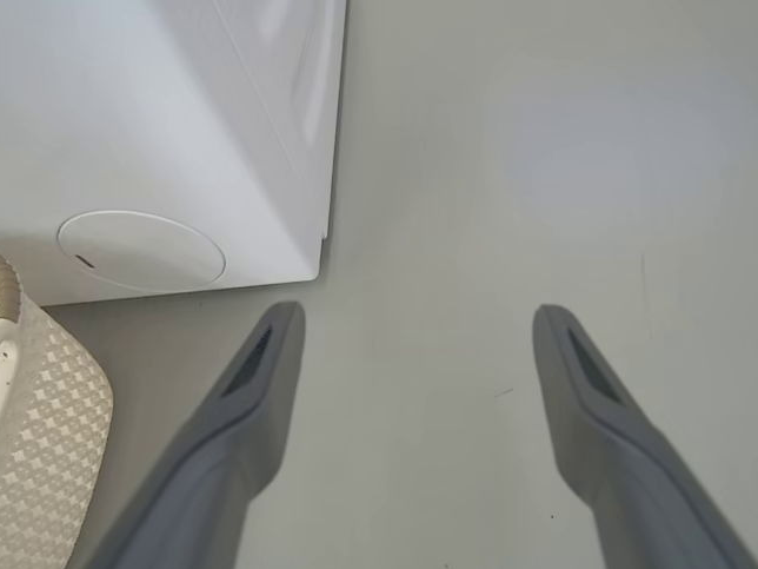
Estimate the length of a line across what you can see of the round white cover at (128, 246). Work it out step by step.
Physical size: about 10.6 cm
Edges: (64, 224), (218, 278)
Size in the image = sqrt((218 - 64)^2 + (278 - 224)^2) = 163 px
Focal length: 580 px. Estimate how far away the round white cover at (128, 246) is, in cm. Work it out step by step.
Depth = focal length * physical size / size in the image = 580 * 10.6 / 163 = 37.7 cm
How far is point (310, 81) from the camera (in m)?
0.451
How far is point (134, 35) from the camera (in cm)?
24.6
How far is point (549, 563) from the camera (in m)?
0.317
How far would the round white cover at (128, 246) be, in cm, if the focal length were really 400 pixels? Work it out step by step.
Depth = focal length * physical size / size in the image = 400 * 10.6 / 163 = 26.0 cm
